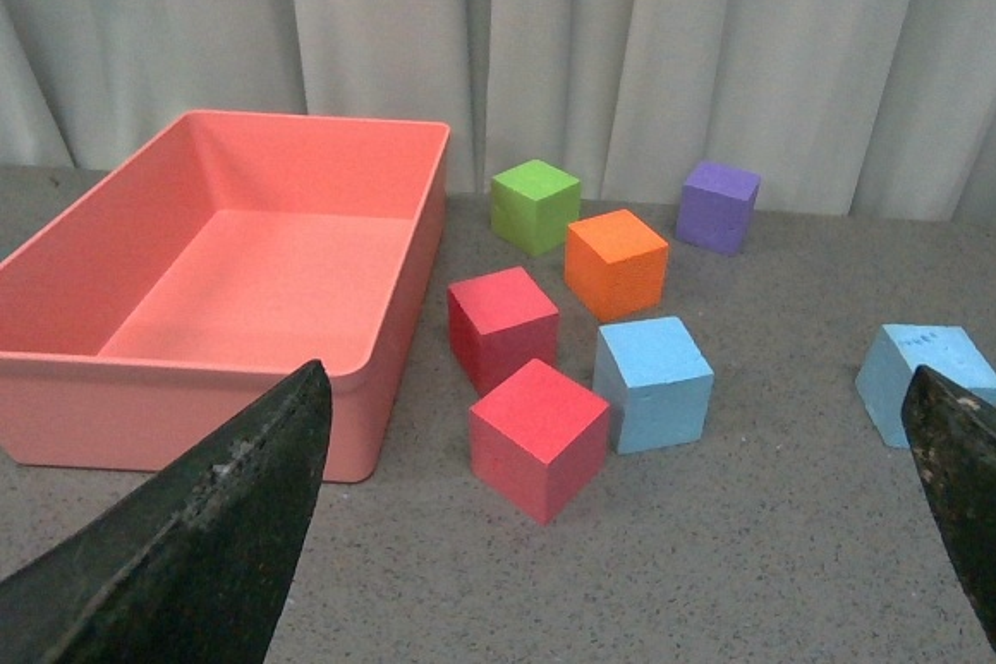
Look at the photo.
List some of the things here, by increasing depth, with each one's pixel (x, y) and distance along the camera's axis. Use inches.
pink cube: [540, 436], 15.0 in
light blue cube: [656, 381], 16.5 in
pink cube: [500, 321], 18.3 in
orange cube: [615, 263], 20.9 in
green cube: [534, 203], 23.7 in
pink plastic bin: [230, 253], 24.0 in
purple cube: [716, 208], 25.0 in

